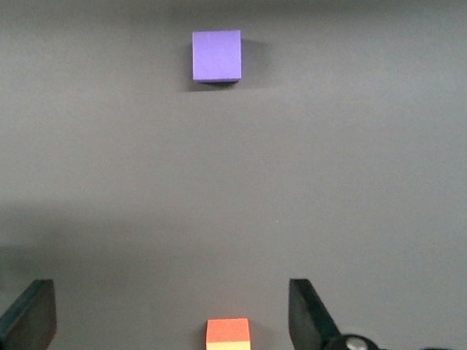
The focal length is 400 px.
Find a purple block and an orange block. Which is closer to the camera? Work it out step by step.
Purple block: pixel (215, 50), depth ≈ 50.5 cm
Orange block: pixel (227, 336), depth ≈ 55.8 cm
Depths: 50.5 < 55.8
Answer: purple block
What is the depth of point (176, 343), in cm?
61.2
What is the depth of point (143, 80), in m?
0.57
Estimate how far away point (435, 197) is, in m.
0.56
